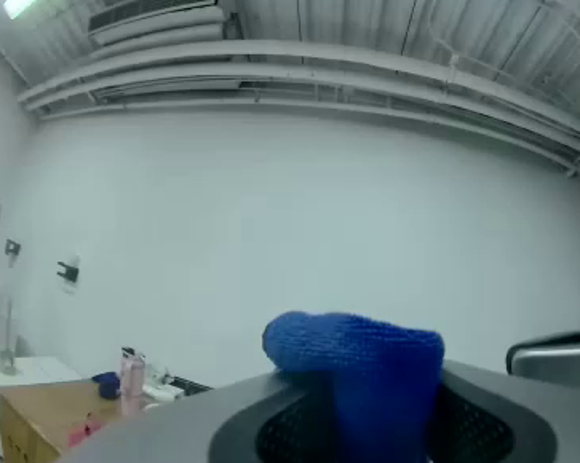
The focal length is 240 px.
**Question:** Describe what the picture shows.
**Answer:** A blue cloth is held in front of a dark gripper in a room with a plain pale wall, pipes along the ceiling, and a cardboard box with assorted items at the lower left.

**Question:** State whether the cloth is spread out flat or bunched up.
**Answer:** Bunched up

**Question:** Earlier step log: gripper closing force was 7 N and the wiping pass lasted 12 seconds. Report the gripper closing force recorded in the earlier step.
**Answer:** The gripper closing force was 7 N.

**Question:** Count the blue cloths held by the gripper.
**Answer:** There is one blue cloth.

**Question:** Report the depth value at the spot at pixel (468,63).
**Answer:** Maybe 3.7 feet.

